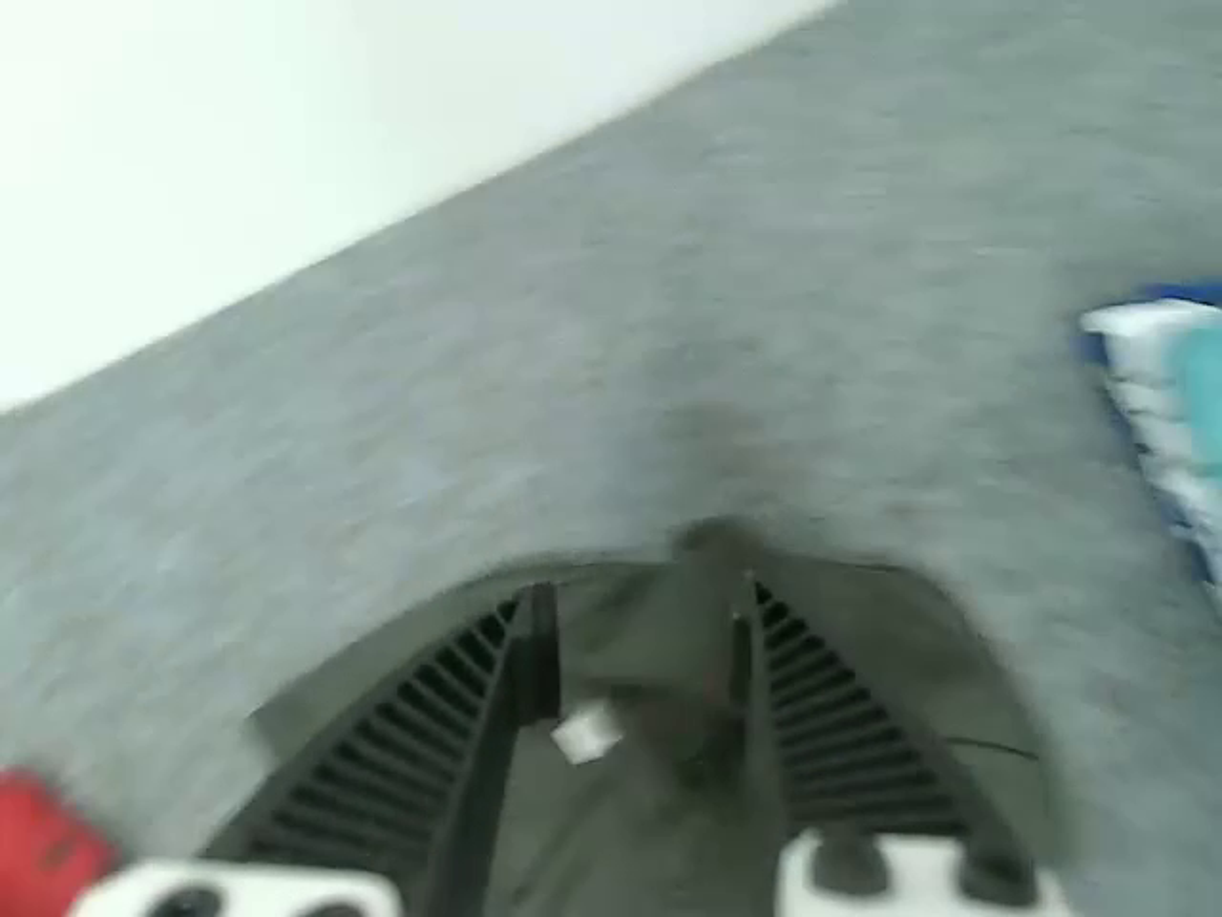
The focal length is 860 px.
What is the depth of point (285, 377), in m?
0.419
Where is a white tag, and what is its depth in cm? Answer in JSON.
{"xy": [583, 734], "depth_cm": 33.6}
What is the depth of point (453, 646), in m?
0.113
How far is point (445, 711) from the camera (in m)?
0.101
